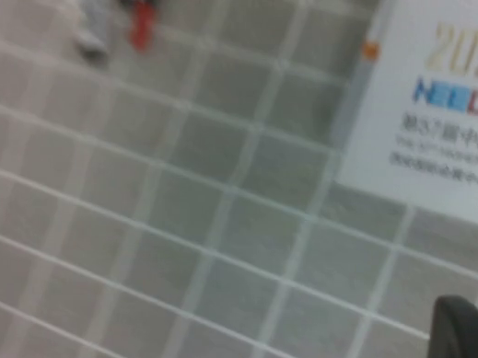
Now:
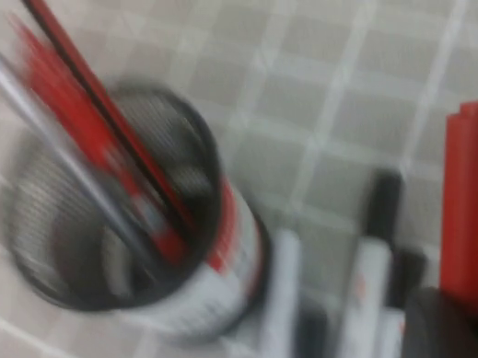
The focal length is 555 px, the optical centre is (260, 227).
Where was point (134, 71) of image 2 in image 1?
out of view
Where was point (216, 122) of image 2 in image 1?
out of view
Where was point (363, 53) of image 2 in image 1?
out of view
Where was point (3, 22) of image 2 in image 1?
out of view
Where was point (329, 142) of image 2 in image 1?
out of view
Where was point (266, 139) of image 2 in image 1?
out of view
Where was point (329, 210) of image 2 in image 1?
out of view
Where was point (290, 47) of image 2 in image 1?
out of view
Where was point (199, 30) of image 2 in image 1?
out of view
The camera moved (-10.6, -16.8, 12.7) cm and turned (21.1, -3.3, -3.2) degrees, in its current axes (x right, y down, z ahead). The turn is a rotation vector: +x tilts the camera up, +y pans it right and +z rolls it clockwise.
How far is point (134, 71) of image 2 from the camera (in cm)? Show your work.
In image 1: out of view, so can't triangulate
Depth by eye ~ 36.1 cm
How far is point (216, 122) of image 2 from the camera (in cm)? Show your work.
In image 1: out of view, so can't triangulate
Depth by eye ~ 34.0 cm
